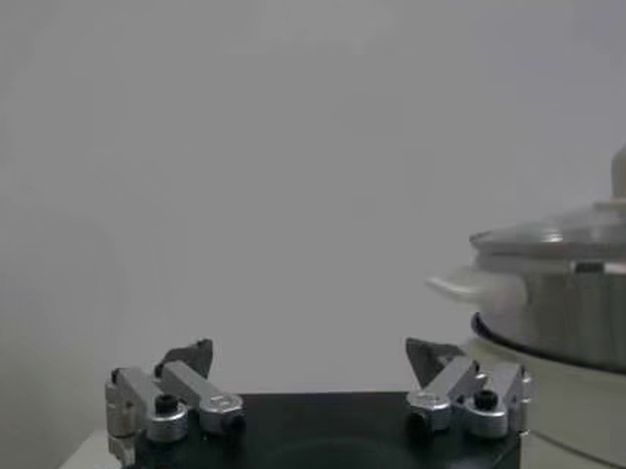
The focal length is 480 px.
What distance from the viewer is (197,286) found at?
63.1 cm

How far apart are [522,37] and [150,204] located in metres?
0.543

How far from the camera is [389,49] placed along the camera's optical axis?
0.641 m

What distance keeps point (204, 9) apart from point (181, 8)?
3.1 centimetres

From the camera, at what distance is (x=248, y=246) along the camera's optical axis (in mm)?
635

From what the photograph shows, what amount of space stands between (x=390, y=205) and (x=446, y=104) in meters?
0.153

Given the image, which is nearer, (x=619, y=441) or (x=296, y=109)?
(x=619, y=441)

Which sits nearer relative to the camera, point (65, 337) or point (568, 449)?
point (568, 449)

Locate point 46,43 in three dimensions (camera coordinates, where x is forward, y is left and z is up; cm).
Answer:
(60.2, 34.6, 24.8)

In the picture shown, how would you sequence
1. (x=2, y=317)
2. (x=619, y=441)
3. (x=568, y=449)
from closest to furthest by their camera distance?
(x=619, y=441) → (x=568, y=449) → (x=2, y=317)

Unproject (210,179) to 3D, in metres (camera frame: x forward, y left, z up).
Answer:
(0.628, 0.136, 0.072)

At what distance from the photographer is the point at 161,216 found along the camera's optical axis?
2.048ft

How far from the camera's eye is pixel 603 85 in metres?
0.670

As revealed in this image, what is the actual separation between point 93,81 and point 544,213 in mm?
626

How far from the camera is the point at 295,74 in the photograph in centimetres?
63.2

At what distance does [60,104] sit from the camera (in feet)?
1.991

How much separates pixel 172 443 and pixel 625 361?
0.248 meters

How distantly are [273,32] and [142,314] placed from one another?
1.339 ft

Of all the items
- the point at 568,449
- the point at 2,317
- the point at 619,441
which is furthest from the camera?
the point at 2,317

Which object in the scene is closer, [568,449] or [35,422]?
[568,449]

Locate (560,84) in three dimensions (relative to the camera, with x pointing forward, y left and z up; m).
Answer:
(0.663, -0.333, 0.202)

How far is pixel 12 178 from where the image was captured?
23.82 inches

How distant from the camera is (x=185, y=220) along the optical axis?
627 mm
